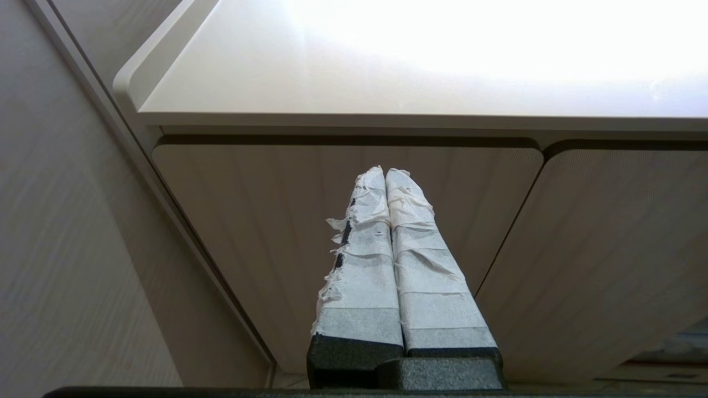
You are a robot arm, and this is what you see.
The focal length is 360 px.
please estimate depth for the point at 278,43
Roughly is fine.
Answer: Around 379 mm.
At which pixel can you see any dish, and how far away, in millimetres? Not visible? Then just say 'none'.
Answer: none
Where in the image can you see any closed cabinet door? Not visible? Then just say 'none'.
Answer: 343,183
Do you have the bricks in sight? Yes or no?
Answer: No.
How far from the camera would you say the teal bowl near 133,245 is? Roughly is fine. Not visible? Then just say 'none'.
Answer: none
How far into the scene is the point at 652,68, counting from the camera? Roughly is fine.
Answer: Around 334 mm.
